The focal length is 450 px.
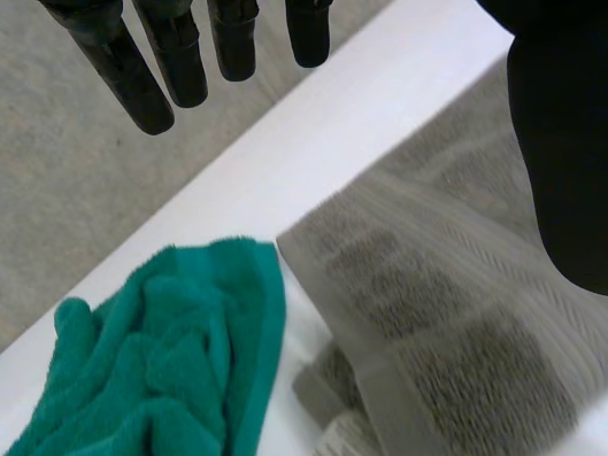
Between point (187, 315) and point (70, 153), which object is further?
point (70, 153)

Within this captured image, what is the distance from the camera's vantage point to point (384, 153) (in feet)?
1.278

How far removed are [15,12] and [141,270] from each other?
0.327 metres

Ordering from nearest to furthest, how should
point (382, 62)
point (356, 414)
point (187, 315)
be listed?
point (356, 414) < point (187, 315) < point (382, 62)

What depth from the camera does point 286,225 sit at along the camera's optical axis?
1.307 ft

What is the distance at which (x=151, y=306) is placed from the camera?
37.7cm

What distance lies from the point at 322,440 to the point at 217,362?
0.294 feet

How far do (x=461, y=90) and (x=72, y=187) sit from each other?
47.5cm

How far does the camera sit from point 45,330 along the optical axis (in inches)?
22.62

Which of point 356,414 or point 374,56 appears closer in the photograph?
point 356,414

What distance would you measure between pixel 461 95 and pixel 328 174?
0.444ft

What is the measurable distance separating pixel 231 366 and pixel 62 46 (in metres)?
0.442

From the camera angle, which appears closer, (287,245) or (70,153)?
(287,245)

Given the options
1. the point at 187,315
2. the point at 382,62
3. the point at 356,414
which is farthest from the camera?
the point at 382,62

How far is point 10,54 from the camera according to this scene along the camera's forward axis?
50.6 centimetres

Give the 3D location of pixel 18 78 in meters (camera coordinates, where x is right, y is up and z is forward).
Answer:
(-0.318, 0.167, 0.517)

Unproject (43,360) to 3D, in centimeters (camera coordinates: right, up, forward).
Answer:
(-29.4, -14.9, 51.4)

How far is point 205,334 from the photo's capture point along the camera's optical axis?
30.1 centimetres

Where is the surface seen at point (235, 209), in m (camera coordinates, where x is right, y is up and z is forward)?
(-0.074, 0.020, 0.491)

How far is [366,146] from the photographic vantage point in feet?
1.378

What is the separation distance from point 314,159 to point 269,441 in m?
0.289

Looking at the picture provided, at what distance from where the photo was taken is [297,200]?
1.388 ft

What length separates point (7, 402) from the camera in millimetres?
486
